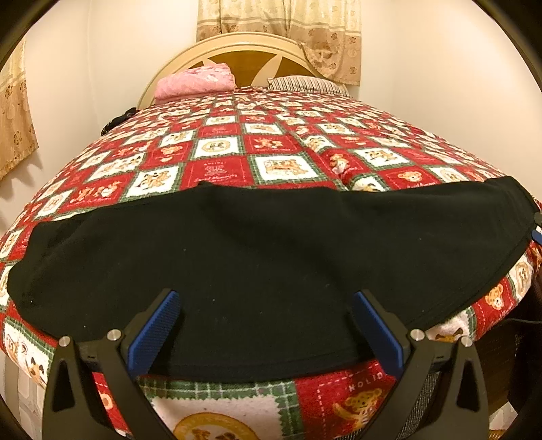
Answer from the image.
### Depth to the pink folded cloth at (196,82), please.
109.7 centimetres

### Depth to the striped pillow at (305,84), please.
126.7 centimetres

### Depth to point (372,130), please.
47.4 centimetres

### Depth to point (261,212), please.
16.1 centimetres

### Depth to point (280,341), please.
10.2 centimetres

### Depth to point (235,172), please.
26.8 centimetres

